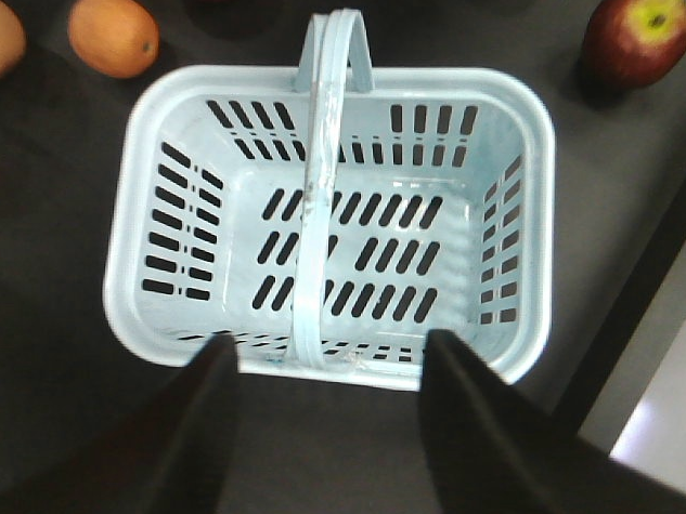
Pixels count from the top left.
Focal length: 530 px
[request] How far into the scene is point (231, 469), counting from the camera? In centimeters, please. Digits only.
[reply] 46.2
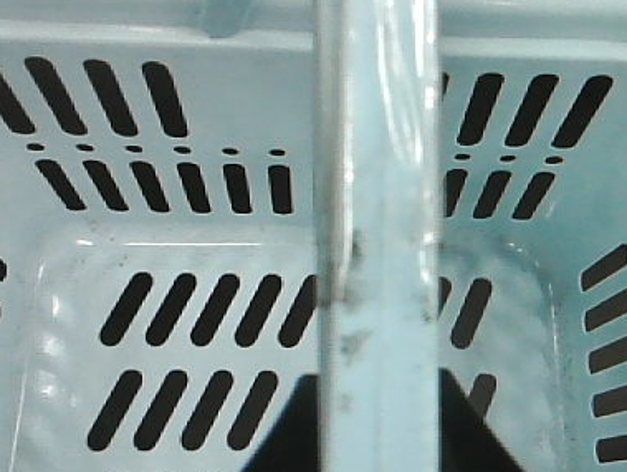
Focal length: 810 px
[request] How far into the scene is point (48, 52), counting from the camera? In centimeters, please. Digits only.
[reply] 23.8
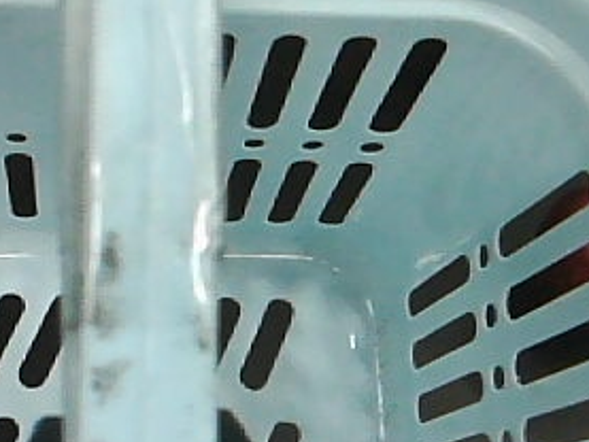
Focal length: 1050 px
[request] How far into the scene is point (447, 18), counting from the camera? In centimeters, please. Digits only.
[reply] 24.6
